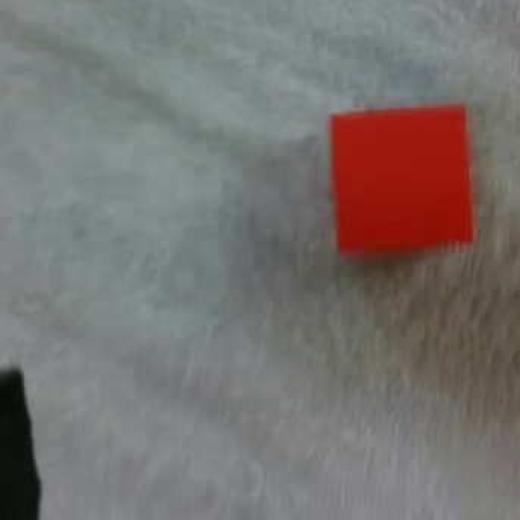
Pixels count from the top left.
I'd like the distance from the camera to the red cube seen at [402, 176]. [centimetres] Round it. 27 cm
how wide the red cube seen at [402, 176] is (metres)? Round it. 0.04 m
